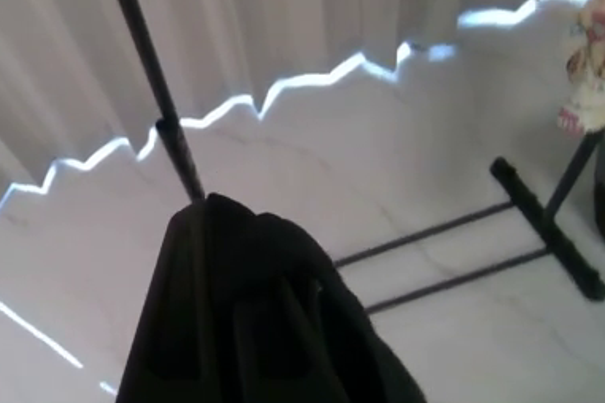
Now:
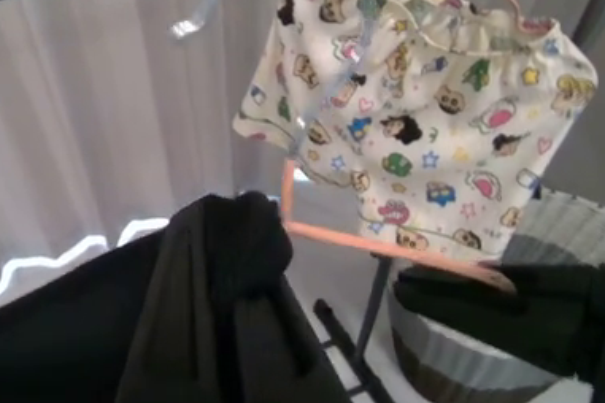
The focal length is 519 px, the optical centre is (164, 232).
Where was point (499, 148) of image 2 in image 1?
out of view
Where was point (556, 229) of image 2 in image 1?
out of view
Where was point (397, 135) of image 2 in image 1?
out of view
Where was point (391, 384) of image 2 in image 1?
[587, 248]
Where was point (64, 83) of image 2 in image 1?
out of view
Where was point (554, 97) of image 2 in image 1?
out of view
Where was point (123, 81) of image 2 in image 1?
out of view
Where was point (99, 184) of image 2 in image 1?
[250, 39]
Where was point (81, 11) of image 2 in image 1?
out of view
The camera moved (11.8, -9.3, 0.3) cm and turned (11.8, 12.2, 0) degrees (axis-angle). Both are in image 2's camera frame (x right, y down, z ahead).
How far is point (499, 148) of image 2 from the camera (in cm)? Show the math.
Match in image 1: out of view, so can't triangulate
Depth ≈ 71.2 cm
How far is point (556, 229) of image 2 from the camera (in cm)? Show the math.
Match in image 1: out of view, so can't triangulate
Depth ≈ 112.0 cm
